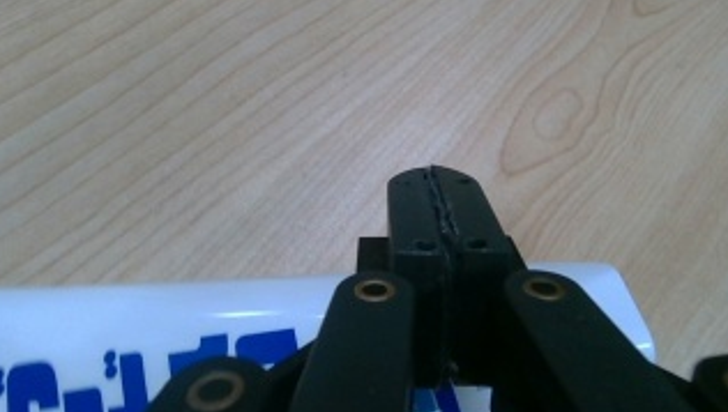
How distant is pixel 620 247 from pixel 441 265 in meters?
0.096

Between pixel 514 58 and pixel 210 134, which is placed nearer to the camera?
pixel 210 134

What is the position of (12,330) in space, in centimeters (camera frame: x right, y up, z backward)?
(-6.4, -2.3, -9.3)

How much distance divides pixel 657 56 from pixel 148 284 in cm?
18.9

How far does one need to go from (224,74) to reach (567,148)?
113 millimetres

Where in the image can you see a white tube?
(116, 330)

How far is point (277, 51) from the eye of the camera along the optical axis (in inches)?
6.35

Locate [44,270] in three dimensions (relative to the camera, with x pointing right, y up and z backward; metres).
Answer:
(-0.080, -0.016, -0.127)

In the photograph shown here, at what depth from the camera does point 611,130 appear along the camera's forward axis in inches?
6.53

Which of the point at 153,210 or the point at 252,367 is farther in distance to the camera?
the point at 153,210

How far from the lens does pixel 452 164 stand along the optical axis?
0.153 metres

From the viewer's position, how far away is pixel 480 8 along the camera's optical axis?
180 mm

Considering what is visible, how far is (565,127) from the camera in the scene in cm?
16.4

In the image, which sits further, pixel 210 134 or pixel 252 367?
pixel 210 134

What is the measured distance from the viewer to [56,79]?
0.485 feet

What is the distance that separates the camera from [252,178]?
0.471 feet

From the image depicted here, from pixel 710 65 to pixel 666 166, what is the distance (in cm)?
5.6

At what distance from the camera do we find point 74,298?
0.318ft
